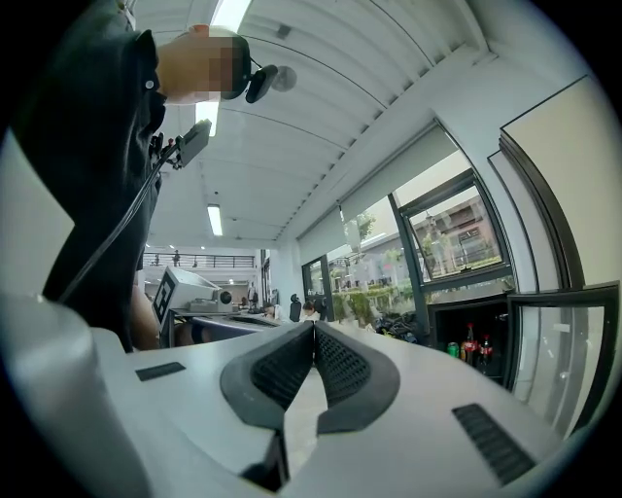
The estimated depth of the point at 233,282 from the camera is 465cm.
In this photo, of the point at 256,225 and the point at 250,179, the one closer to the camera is the point at 250,179.
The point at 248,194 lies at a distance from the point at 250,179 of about 35cm.
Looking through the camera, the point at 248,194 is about 234cm away.
